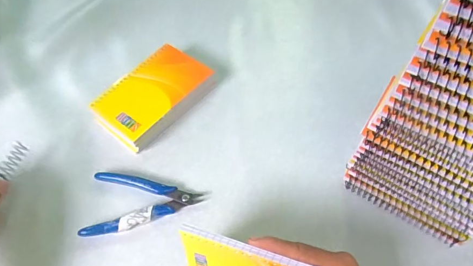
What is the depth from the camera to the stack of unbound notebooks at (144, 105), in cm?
44.1
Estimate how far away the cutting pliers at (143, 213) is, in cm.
38.2
